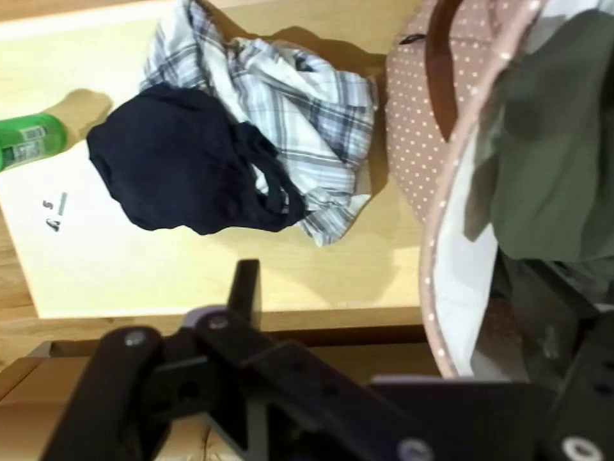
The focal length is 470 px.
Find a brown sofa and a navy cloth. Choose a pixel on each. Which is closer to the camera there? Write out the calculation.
Brown sofa: pixel (11, 417), depth ≈ 107.1 cm
Navy cloth: pixel (171, 160), depth ≈ 64.7 cm
Compare the depths: 64.7 < 107.1
Closer: navy cloth
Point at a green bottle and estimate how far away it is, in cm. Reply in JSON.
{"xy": [11, 146], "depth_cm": 61.3}
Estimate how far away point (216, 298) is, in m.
0.80
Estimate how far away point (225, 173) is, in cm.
65.1
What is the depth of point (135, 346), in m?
0.10
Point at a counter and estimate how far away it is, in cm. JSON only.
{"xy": [101, 282], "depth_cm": 81.8}
